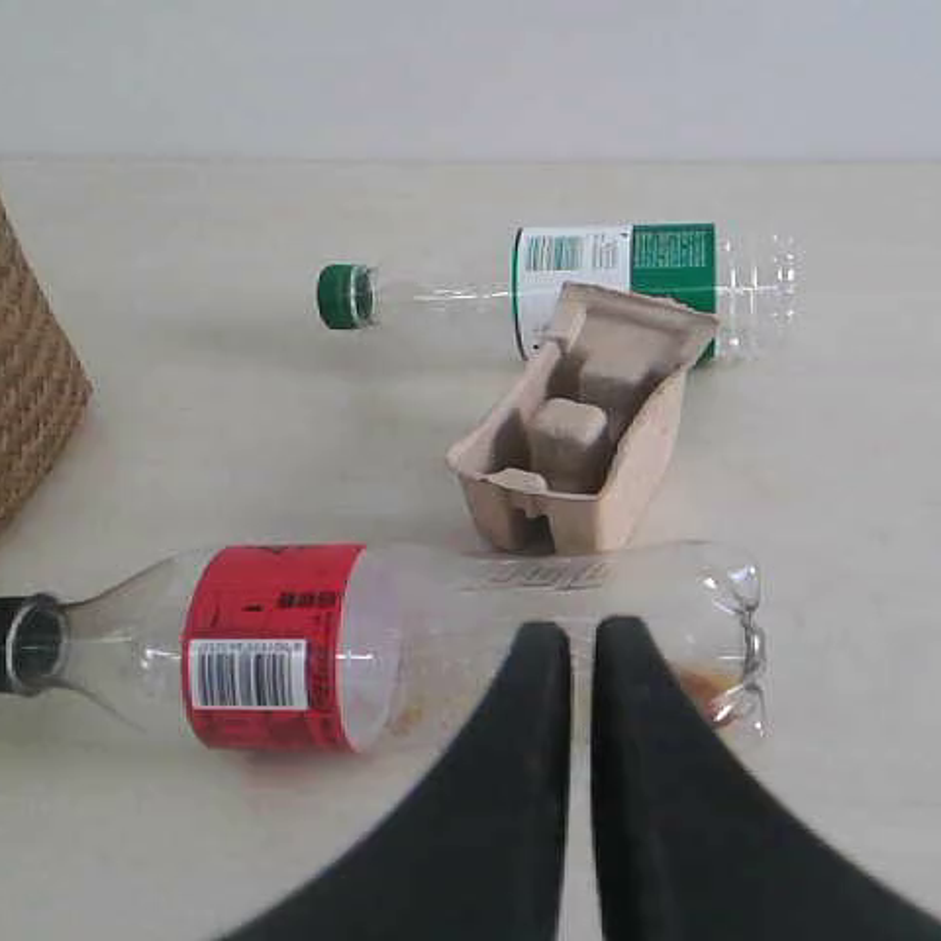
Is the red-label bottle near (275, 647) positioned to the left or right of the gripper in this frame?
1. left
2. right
1.

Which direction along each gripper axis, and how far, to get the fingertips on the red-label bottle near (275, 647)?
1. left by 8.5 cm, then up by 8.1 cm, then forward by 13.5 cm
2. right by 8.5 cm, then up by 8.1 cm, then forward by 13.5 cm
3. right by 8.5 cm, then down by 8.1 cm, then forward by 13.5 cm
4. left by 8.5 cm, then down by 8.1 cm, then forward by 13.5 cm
4.

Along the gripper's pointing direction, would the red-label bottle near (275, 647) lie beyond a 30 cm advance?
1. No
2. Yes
1.

